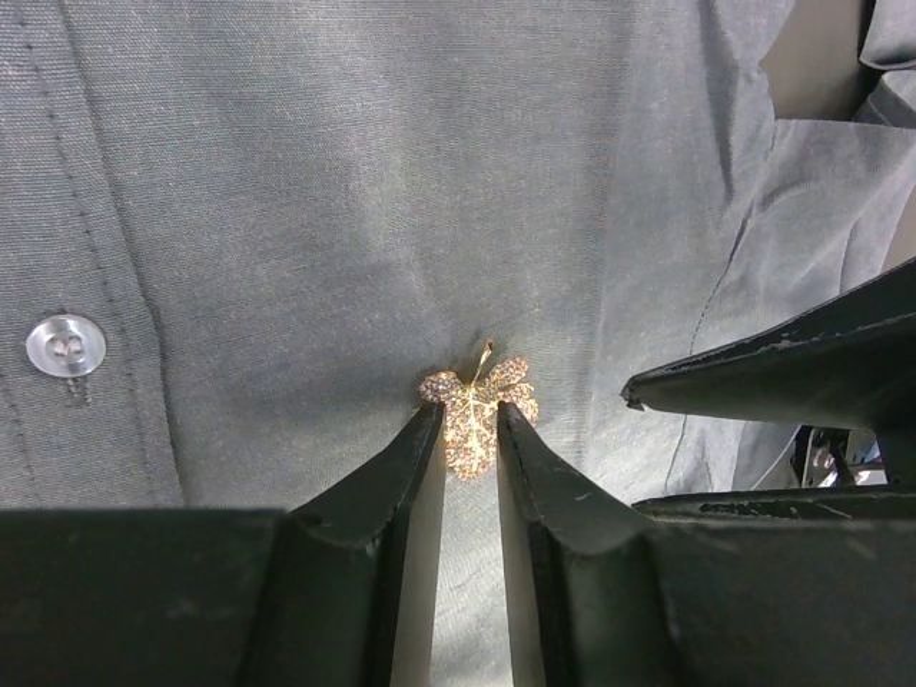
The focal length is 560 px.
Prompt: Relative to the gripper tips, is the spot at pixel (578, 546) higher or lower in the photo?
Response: Lower

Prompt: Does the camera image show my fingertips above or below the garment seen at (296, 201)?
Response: Below

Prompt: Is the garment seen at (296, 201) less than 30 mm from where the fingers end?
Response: No

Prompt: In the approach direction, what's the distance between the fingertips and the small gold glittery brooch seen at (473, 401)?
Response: Around 0.6 cm

